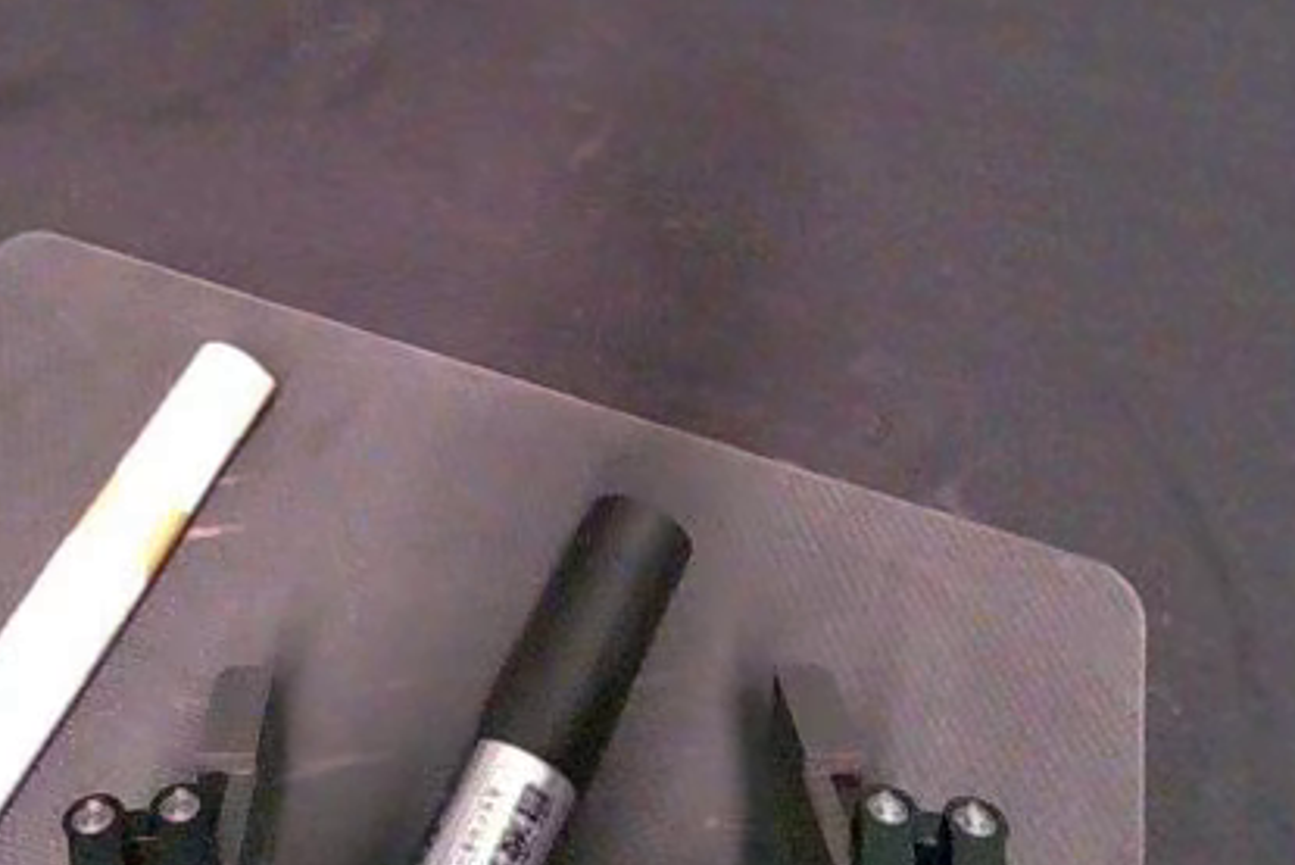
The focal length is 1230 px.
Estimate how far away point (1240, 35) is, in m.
0.295
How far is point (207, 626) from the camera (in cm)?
20.7
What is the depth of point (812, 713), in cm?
15.4
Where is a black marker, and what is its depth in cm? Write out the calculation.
Position in the image: (569, 676)
Edge pixels: (481, 728), (587, 781)
Span in the image = √((587 - 481)² + (781 - 728)²) = 119 px
Physical span ≈ 1.7 cm
Distance = focal length · physical span / span in the image = 1230 · 1.7 / 119 = 17.6 cm
